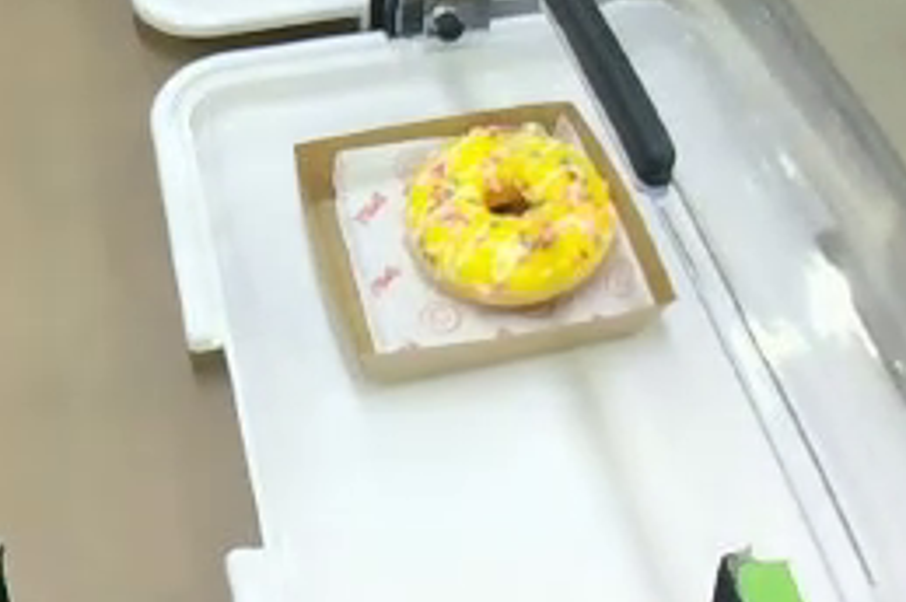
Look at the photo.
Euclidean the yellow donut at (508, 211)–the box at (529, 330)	7 centimeters
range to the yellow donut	57 centimeters
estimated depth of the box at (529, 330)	53 centimeters
